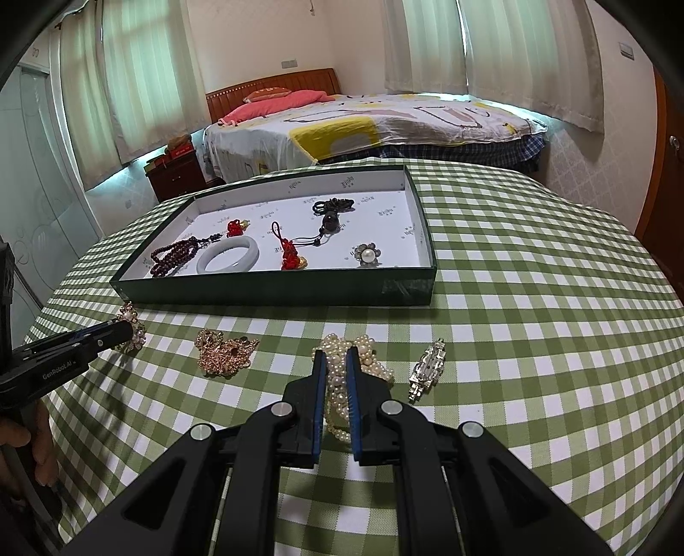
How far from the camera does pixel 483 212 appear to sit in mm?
265

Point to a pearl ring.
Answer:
(366,255)

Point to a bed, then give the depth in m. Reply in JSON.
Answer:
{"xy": [384, 124], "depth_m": 0.549}

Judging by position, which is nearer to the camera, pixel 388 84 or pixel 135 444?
pixel 135 444

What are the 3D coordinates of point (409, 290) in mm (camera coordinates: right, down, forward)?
(49, -2, 168)

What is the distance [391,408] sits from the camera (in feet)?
0.234

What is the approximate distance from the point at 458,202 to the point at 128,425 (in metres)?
0.407

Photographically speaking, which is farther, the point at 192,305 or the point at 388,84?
the point at 388,84

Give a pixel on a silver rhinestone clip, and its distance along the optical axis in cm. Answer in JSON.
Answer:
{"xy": [427, 374], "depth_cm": 13.7}

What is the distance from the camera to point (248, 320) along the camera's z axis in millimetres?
195

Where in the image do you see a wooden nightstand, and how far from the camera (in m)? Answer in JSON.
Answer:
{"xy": [178, 173], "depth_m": 1.702}

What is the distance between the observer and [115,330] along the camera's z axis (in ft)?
0.527

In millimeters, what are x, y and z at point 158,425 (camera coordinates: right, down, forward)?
(-122, 91, 134)

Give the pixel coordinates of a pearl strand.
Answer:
(346, 368)

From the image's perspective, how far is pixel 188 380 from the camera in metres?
0.160

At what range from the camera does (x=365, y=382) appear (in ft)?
0.290

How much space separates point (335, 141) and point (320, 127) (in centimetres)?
5.0

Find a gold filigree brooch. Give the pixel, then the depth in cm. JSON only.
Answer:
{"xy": [225, 353], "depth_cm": 17.0}

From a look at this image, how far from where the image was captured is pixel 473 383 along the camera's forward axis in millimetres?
132

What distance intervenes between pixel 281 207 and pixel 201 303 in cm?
17.7

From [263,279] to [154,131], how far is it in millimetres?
2511

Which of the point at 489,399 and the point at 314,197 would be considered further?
the point at 314,197

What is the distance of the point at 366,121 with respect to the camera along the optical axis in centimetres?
52.9
